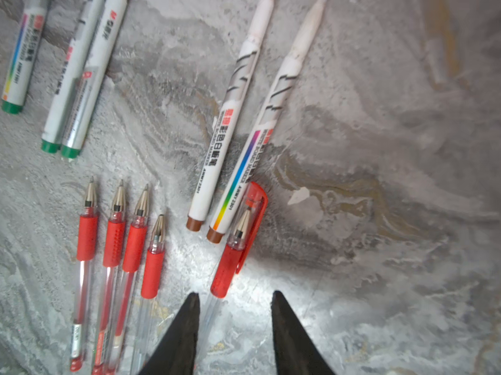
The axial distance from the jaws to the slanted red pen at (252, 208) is 1.3 inches.
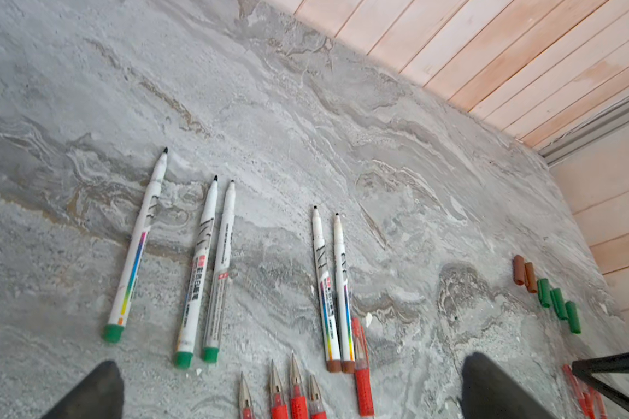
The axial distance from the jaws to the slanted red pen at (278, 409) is 3.3 inches.
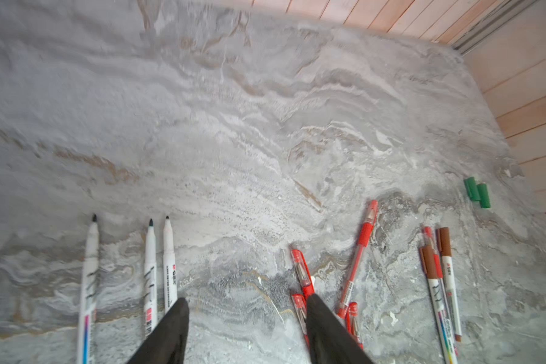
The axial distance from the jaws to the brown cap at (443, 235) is 7.1 inches.
